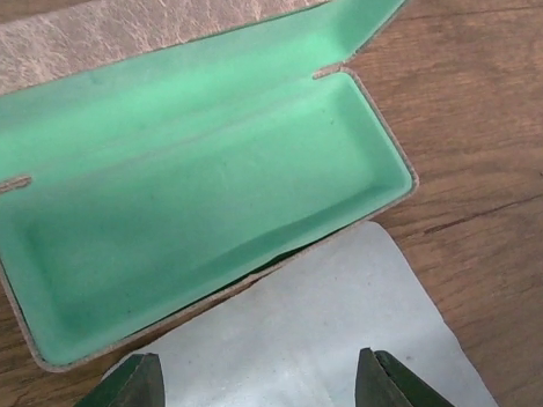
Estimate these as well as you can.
the spot at pixel (408, 153) distance from viewpoint (cm): 22
more remote of the spot at pixel (296, 253) and the spot at pixel (444, 101): spot at pixel (444, 101)
the spot at pixel (35, 50) depth from viewpoint (cm): 10
the spot at pixel (431, 346) ↔ the spot at pixel (268, 250) distance (cm): 8
the spot at pixel (58, 109)/the spot at pixel (431, 346) closer to camera: spot at pixel (58, 109)
depth to the spot at pixel (268, 250) (cm): 18
the spot at pixel (35, 50)–the spot at pixel (444, 101) distance (cm): 20
estimated 3D distance, the spot at pixel (58, 109) to the spot at pixel (296, 253) (cm): 10
